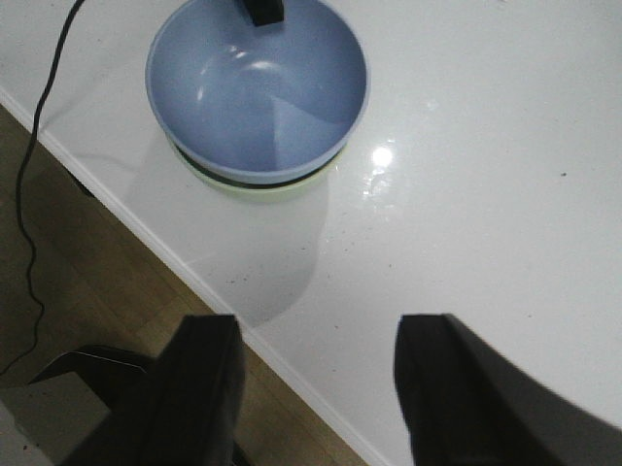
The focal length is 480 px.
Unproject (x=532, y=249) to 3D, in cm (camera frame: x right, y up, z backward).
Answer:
(17.1, -2.1, -36.7)

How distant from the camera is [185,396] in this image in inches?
3.13

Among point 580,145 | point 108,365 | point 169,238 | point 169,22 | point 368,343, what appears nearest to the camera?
point 169,22

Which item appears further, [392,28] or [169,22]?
[392,28]

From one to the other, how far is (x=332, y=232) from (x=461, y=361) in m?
0.276

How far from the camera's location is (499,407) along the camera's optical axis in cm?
7.5

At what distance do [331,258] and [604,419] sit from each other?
0.675ft

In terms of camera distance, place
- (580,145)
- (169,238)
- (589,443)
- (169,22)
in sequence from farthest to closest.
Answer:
(580,145) > (169,238) > (169,22) > (589,443)

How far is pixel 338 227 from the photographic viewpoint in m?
0.366

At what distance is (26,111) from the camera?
392mm

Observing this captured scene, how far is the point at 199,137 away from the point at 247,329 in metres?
0.141

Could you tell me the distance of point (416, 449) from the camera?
3.59 inches

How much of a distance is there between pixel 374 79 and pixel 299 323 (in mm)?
226

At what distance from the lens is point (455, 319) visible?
0.329 feet

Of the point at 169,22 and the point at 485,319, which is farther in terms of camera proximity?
the point at 485,319

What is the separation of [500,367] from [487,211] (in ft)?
1.035

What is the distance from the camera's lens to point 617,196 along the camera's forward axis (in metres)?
0.388

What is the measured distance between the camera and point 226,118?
1.202 ft

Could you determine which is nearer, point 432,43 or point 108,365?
point 432,43

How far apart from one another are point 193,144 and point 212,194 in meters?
0.050

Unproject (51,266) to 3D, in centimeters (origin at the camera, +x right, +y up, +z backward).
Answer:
(-58.8, -10.3, -110.6)

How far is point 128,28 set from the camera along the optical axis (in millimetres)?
430

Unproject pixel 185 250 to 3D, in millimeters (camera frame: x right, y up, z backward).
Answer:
(-90, -22, -353)
